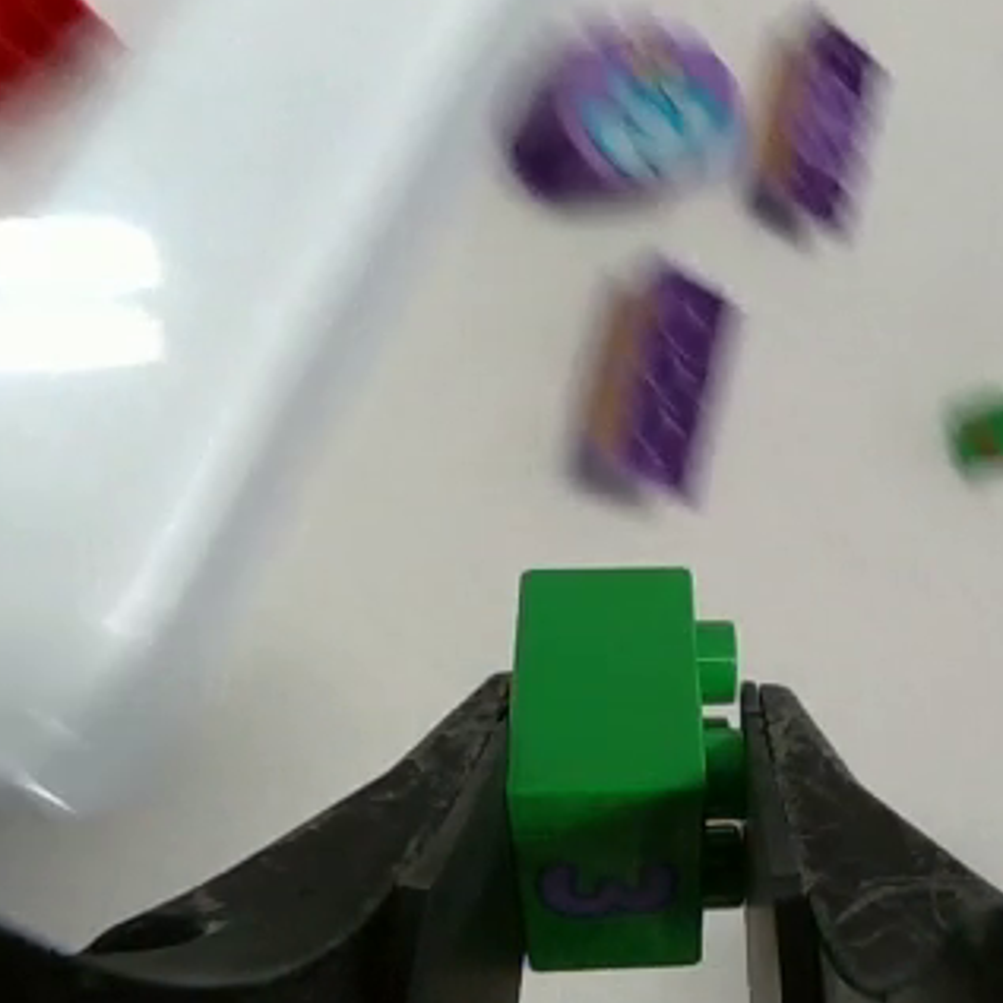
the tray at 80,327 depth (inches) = 11
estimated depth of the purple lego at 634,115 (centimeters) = 33
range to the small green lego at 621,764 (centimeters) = 12
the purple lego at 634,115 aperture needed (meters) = 0.06
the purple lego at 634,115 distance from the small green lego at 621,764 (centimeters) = 25
